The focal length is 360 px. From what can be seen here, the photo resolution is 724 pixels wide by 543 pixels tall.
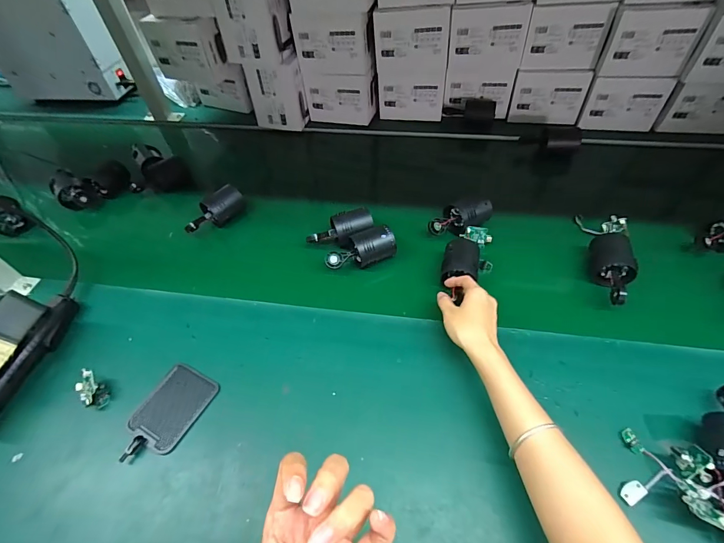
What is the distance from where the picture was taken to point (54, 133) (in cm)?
118.0

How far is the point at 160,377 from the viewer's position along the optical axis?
496mm

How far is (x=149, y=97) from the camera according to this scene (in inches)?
35.57

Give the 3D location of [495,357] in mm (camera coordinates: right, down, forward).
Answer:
(151, 96, 403)

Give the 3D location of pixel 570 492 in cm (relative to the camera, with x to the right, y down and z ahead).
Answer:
(18.0, 19.1, 30.9)

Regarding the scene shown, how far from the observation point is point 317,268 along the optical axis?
0.673 metres

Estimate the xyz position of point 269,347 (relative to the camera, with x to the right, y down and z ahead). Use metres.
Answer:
(-0.133, 0.109, 0.515)

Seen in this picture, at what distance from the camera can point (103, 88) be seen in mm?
991

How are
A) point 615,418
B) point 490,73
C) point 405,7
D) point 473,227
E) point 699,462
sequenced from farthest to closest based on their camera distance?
1. point 490,73
2. point 405,7
3. point 473,227
4. point 615,418
5. point 699,462

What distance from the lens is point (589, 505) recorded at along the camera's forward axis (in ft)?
0.971

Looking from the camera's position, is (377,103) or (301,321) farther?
(377,103)

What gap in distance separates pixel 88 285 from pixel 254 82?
551 millimetres

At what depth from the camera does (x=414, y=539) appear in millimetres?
368

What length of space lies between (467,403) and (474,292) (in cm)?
13.8

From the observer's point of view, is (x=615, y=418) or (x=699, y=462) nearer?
(x=699, y=462)

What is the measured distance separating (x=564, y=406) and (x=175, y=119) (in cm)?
107.8

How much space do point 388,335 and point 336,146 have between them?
24.86 inches

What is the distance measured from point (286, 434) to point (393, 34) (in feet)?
2.546

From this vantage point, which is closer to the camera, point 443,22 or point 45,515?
point 45,515

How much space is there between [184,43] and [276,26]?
202mm

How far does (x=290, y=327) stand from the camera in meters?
0.533

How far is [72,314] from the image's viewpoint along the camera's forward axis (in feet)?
1.811

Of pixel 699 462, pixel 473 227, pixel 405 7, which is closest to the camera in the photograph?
pixel 699 462
